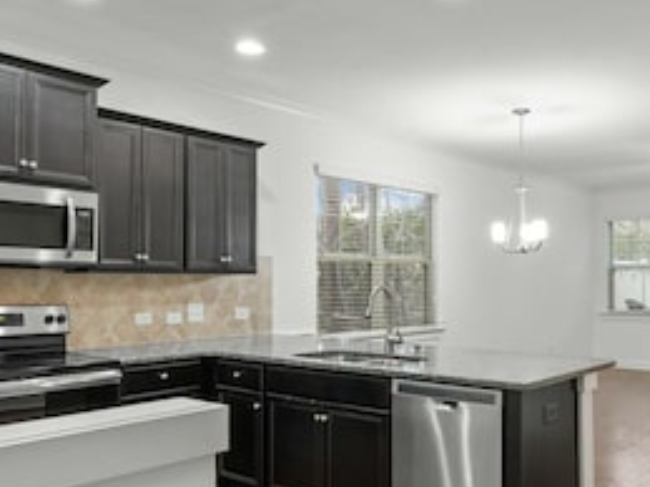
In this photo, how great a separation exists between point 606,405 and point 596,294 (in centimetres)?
364

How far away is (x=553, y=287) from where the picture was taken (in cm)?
924

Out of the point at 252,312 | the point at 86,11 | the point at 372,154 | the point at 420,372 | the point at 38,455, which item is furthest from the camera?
the point at 372,154

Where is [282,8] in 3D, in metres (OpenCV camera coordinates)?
(-0.20, -1.25, 3.92)

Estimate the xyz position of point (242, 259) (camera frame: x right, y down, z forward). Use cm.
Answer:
(-55, 13, 512)

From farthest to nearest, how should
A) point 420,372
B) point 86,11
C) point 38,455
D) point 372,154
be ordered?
point 372,154 → point 86,11 → point 420,372 → point 38,455

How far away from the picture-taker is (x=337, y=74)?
5.01m

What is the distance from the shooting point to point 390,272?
695cm

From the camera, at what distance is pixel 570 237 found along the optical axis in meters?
9.67

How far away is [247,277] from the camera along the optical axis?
5.57 m

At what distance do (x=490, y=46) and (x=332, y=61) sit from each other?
1064 millimetres

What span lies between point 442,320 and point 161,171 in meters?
3.75

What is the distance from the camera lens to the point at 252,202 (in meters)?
5.25

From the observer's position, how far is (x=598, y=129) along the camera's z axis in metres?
6.31

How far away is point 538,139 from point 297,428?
4.19 m

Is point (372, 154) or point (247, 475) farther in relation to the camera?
point (372, 154)

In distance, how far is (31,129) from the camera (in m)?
4.06

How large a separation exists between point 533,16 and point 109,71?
111 inches

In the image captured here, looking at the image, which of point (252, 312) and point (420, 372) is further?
point (252, 312)

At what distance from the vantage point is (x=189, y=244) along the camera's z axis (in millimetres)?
4828

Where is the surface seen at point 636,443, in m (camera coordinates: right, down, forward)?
(2.54, 1.62, 5.27)

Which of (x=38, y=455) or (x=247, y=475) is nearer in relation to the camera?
(x=38, y=455)

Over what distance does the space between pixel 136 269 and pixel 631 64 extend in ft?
11.4
